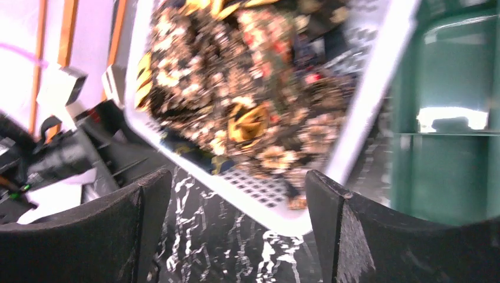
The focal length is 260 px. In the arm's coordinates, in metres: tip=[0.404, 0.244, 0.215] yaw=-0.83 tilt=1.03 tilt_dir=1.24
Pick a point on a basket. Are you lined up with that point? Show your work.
Basket: at (375, 12)
Where the gripper would land if lowered straight down: (298, 163)
Offset right in the picture ≈ 0.038 m
Offset up in the picture ≈ 0.153 m
Picture right, in the arm's axes = (cos(yaw), sin(yaw)) = (cos(-0.83), sin(-0.83)) = (0.675, -0.738)
Picture up, in the arm's axes = (-sin(yaw), cos(yaw)) = (0.738, 0.675)
Move = offset right · picture right + offset up · picture up = 0.038 · (0.675, -0.738) + 0.153 · (0.738, 0.675) = (0.139, 0.075) m
New position = tip + move = (0.404, 0.244) + (0.139, 0.075) = (0.543, 0.319) m
Distance to move = √(0.139² + 0.075²) = 0.158 m
Lined up (within 0.02 m)? 0.158 ≥ 0.02, so no
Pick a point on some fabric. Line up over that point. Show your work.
Fabric: at (226, 92)
Where the gripper would land if lowered straight down: (298, 163)
Offset right in the picture ≈ -0.067 m
Offset up in the picture ≈ 0.064 m
Picture right, in the arm's axes = (cos(yaw), sin(yaw)) = (cos(-0.83), sin(-0.83)) = (0.675, -0.738)
Picture up, in the arm's axes = (-sin(yaw), cos(yaw)) = (0.738, 0.675)
Move = offset right · picture right + offset up · picture up = -0.067 · (0.675, -0.738) + 0.064 · (0.738, 0.675) = (0.002, 0.093) m
New position = tip + move = (0.404, 0.244) + (0.002, 0.093) = (0.406, 0.337) m
Distance to move = √(0.002² + 0.093²) = 0.093 m
Lined up before the move (within 0.02 m)? 0.093 ≥ 0.02, so no
